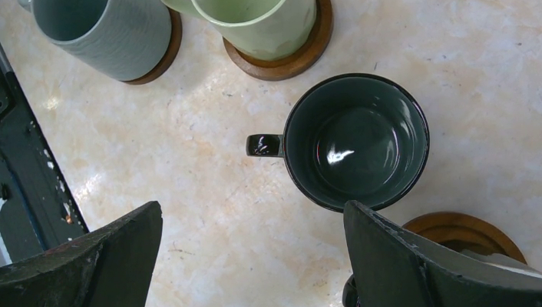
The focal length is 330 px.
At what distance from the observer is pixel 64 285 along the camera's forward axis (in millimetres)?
70

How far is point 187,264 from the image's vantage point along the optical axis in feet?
1.13

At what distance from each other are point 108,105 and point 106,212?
124 millimetres

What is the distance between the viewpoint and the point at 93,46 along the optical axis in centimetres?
28.7

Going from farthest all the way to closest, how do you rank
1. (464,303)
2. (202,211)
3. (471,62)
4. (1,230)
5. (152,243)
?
1. (1,230)
2. (202,211)
3. (471,62)
4. (152,243)
5. (464,303)

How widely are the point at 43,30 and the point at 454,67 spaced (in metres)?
0.36

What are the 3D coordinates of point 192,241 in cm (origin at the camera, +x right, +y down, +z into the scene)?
(-8.3, 9.2, 34.4)

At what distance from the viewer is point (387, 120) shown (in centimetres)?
27.7

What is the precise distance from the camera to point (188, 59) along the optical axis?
35.7cm

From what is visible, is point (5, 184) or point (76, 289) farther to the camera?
point (5, 184)

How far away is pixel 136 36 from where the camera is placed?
0.31 meters

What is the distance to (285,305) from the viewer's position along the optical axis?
1.030ft

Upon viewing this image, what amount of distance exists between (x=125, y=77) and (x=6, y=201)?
0.798 ft

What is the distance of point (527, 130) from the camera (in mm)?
271

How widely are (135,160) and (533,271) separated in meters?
0.35

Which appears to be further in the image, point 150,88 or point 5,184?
point 5,184

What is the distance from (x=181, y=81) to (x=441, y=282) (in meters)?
0.33

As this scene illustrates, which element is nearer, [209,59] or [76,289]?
[76,289]

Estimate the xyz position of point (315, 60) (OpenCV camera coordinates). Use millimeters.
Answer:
(42, -87, 316)

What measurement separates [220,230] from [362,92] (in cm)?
19.4

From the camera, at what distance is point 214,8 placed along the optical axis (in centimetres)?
27.4

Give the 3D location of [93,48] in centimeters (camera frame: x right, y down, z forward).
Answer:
(-15.8, -9.3, 29.0)

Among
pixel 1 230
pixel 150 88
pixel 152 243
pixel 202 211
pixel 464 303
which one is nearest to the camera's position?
pixel 464 303
